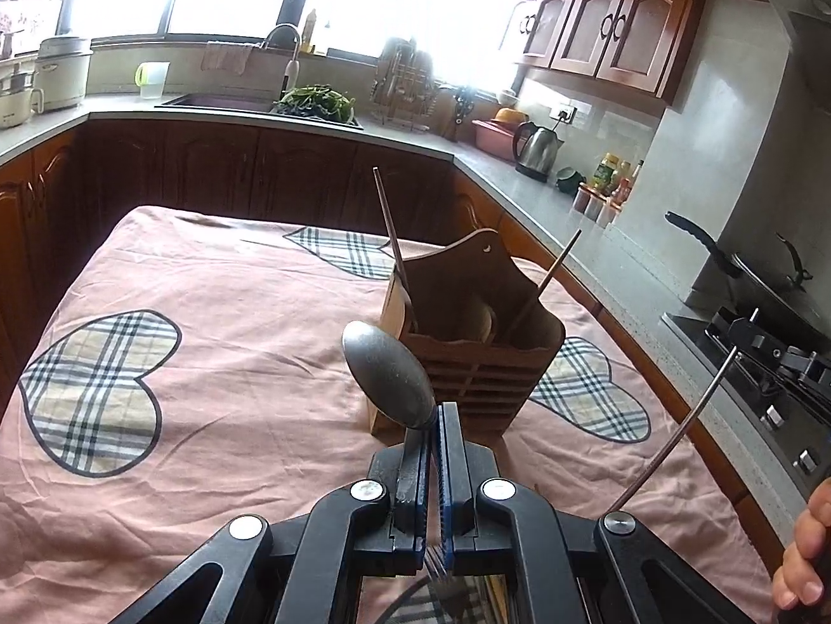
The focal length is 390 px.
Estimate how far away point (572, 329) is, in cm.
61.2
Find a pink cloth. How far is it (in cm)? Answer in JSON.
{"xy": [226, 292], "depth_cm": 43.2}
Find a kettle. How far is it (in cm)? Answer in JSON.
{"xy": [540, 150], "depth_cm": 148.1}
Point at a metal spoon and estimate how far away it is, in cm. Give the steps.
Pixel: (389, 375)
Edge pixels: (350, 323), (426, 424)
Apparent span = sqrt((426 - 350)**2 + (424 - 323)**2) = 126 px
Physical span ~ 3.7 cm
Distance from the camera = focal length * physical span / apparent span = 390 * 3.7 / 126 = 11.5 cm
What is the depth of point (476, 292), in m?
0.349
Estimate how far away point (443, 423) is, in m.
0.111
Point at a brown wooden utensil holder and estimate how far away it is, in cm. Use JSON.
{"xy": [479, 337], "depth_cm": 31.3}
